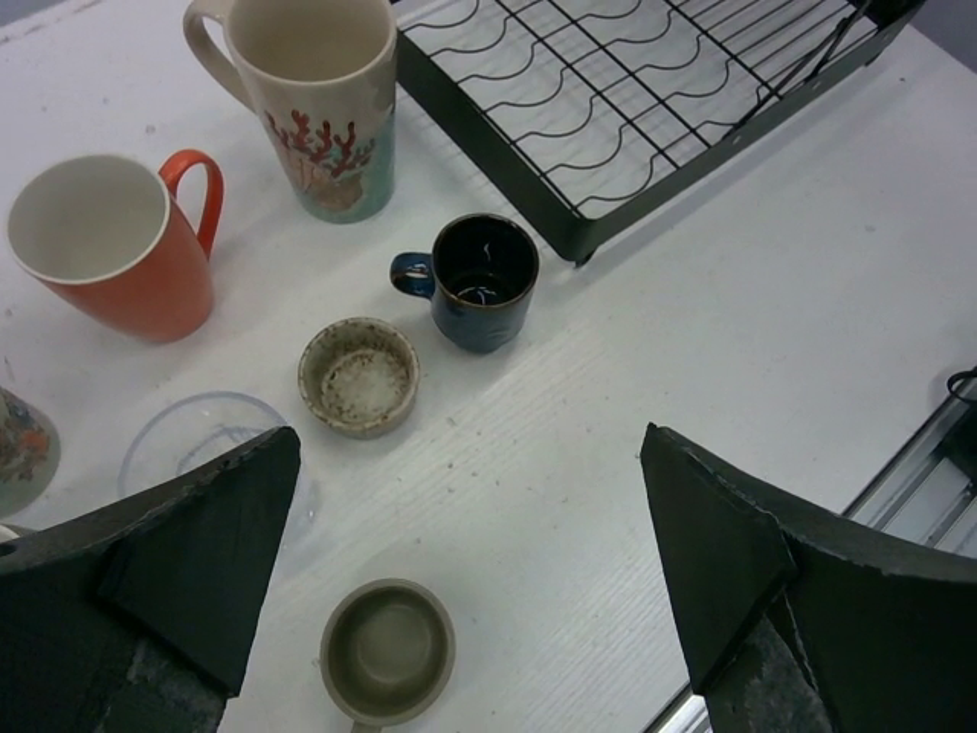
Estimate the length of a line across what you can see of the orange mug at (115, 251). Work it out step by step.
Physical span ≈ 9.5 cm
Edge pixels: (115, 156), (115, 327)
Apparent span = 327 - 156 = 171 px
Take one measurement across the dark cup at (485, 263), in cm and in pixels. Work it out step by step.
Physical span ≈ 7.7 cm
Edge pixels: (433, 319), (519, 228)
Apparent span = √((519 - 433)² + (319 - 228)²) = 125 px
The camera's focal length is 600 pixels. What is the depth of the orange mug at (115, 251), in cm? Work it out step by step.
Depth = focal length · physical span / apparent span = 600 · 9.5 / 171 = 33.3 cm
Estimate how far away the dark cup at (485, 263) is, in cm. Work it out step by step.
Depth = focal length · physical span / apparent span = 600 · 7.7 / 125 = 37.0 cm
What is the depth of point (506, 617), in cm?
35.0
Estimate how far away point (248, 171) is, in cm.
44.4
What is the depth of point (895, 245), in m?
0.472
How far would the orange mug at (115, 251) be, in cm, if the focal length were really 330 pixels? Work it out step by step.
Depth = focal length · physical span / apparent span = 330 · 9.5 / 171 = 18.3 cm
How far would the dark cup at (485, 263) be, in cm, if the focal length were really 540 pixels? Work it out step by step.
Depth = focal length · physical span / apparent span = 540 · 7.7 / 125 = 33.3 cm
